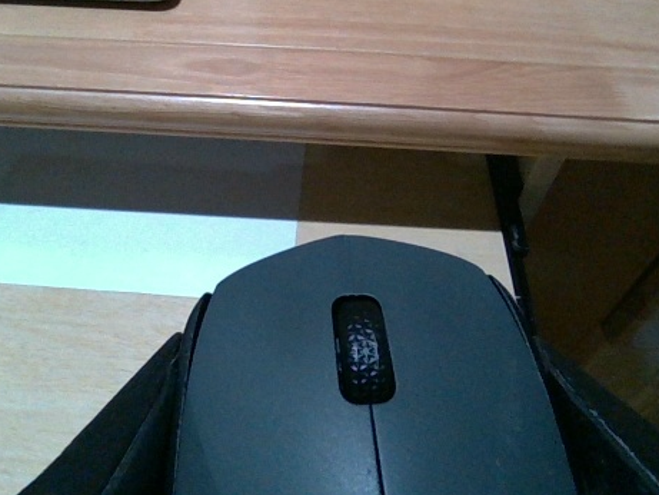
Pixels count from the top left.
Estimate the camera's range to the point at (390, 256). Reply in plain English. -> The point at (390, 256) lies at roughly 9.8 cm from the camera.
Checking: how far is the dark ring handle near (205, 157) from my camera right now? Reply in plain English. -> I can't spot any dark ring handle.
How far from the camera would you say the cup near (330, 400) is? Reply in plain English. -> No cup in view, so I can't say.
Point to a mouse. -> (366, 434)
